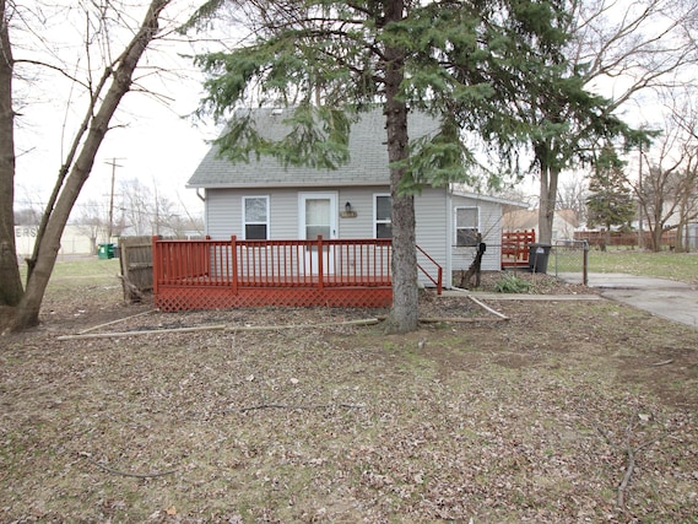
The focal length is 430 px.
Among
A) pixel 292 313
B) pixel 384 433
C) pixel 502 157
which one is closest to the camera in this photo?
pixel 384 433

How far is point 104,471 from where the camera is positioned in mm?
2697

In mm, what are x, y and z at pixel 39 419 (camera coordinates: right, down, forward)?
(-2441, 1239, 3382)

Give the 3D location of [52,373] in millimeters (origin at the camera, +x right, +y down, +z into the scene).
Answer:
(-3095, 1163, 4468)

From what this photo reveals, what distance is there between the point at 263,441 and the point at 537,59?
190 inches

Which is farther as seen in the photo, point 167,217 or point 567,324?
point 167,217

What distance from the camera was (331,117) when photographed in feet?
15.5

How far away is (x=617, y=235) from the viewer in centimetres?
3689

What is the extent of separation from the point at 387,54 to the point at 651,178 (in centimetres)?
2661

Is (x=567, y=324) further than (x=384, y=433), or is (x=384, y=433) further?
(x=567, y=324)

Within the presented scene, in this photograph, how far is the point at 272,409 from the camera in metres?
3.54

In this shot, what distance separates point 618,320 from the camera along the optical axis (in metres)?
6.43

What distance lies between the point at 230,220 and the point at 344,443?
791 centimetres

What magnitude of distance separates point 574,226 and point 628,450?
55251mm

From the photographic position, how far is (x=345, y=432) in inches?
123

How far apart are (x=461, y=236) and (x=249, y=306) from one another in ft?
21.2

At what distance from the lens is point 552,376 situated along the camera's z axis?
4.13 metres

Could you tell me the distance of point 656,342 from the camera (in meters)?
5.11

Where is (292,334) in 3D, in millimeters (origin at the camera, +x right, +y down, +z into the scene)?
(-759, 970, 5791)

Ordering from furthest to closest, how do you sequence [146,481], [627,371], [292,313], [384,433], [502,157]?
[292,313] > [502,157] > [627,371] > [384,433] > [146,481]

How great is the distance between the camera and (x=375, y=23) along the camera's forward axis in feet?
16.7

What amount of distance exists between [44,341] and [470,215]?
10.0 m

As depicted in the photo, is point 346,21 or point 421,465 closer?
point 421,465
